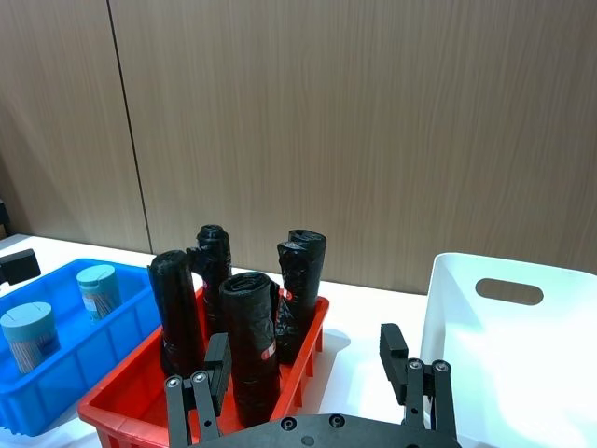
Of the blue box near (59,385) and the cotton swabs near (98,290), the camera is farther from the cotton swabs.
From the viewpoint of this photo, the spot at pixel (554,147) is 466 mm away.
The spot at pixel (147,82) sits 621 mm from the camera.
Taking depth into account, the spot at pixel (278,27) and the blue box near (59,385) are 523 mm apart.
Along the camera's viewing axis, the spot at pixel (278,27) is 526 mm out.
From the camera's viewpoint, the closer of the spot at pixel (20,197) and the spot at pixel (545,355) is the spot at pixel (545,355).
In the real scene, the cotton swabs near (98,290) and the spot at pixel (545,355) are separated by 585 mm, point to point.
